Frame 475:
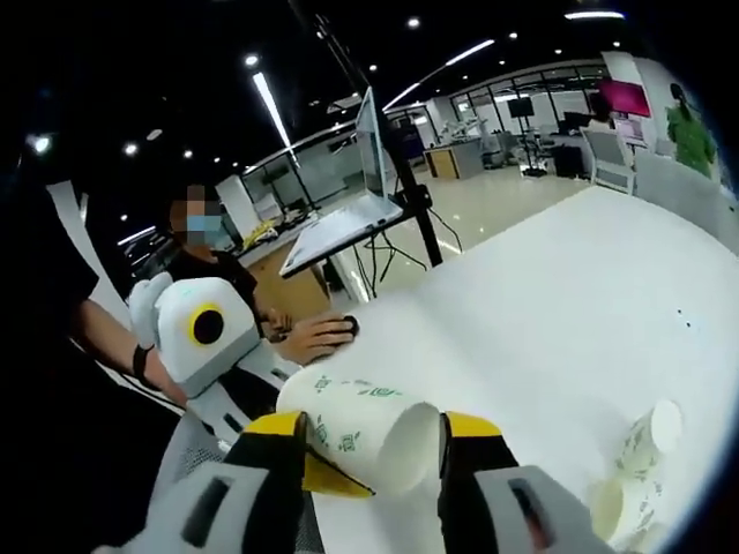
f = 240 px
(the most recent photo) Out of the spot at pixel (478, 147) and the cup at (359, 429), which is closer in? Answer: the cup at (359, 429)
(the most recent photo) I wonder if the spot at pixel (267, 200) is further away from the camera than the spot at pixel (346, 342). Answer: yes
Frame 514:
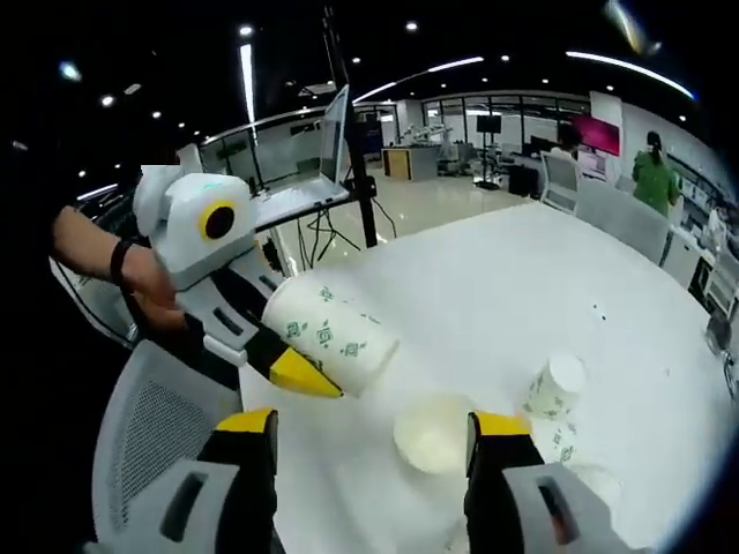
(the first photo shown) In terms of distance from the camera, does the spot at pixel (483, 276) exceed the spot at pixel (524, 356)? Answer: yes
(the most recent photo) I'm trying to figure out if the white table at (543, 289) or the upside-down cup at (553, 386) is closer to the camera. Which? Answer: the upside-down cup
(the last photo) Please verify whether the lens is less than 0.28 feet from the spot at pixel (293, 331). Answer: no
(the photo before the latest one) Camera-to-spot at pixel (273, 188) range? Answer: roughly 16.6 feet
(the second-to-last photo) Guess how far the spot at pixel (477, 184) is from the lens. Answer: roughly 11.7 feet
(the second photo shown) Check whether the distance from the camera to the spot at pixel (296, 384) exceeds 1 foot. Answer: no
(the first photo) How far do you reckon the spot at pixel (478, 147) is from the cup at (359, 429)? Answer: roughly 17.4 feet
